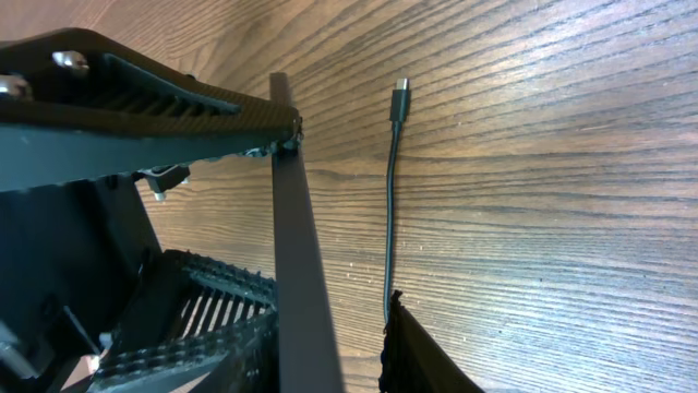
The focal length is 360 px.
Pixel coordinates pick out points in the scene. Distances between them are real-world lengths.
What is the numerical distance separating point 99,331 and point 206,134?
0.10 metres

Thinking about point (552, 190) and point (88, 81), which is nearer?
point (88, 81)

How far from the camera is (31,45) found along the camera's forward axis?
9.2cm

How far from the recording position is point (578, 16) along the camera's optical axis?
0.17 metres

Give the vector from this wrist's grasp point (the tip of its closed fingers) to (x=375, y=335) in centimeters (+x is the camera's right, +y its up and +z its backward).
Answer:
(2.5, -8.1, -19.7)

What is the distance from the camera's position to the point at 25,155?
0.236ft

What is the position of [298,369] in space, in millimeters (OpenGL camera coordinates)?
(-9, -32, -65)

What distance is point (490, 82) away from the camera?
0.20 meters

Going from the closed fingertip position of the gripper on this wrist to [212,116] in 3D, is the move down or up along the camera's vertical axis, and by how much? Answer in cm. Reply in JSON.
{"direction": "up", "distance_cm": 5.7}

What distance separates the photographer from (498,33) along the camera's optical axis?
0.19m

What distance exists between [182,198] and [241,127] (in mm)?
359

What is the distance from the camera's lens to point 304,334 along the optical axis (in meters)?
0.07

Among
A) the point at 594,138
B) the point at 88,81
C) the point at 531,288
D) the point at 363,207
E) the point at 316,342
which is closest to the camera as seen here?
the point at 316,342

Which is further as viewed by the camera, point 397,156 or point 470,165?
point 397,156

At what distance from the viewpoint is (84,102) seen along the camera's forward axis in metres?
0.10

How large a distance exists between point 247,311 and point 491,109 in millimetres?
168

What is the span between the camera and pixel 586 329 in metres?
0.20

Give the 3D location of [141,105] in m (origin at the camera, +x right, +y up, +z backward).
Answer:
(-0.060, 0.026, -0.102)

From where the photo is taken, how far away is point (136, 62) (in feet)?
0.34

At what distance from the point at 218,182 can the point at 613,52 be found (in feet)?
1.08

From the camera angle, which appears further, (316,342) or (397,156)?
(397,156)

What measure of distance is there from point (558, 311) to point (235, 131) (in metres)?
0.21

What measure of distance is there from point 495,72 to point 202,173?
300mm

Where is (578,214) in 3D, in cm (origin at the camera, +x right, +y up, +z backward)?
(12.6, -1.1, -19.0)

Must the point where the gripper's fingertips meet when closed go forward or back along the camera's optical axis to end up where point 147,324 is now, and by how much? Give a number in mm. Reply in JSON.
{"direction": "forward", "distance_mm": 45}

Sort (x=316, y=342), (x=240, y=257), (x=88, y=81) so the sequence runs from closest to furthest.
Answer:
(x=316, y=342)
(x=88, y=81)
(x=240, y=257)

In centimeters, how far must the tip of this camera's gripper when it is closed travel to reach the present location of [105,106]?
8.9
